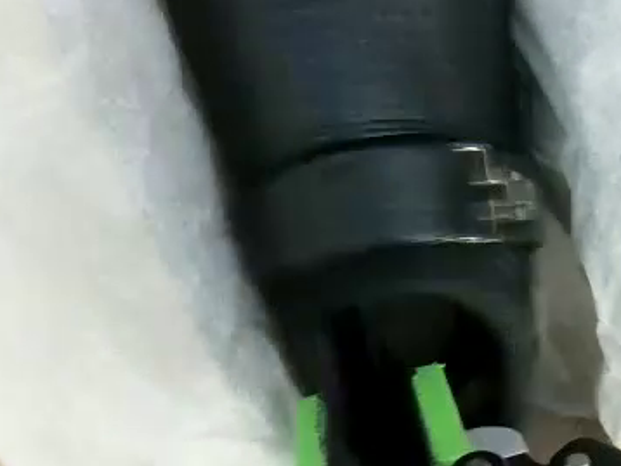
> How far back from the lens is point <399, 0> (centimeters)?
12.9 centimeters
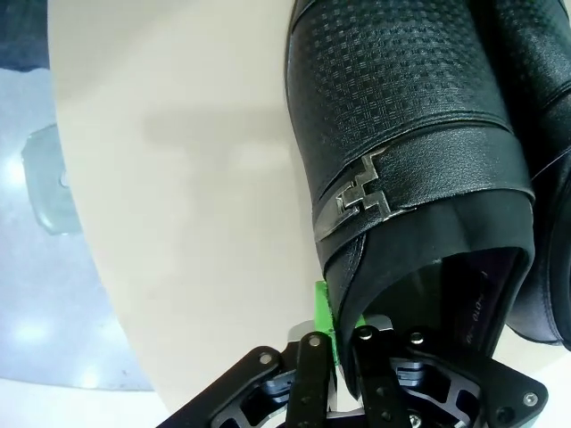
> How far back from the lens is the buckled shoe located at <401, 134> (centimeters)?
10.2 centimeters
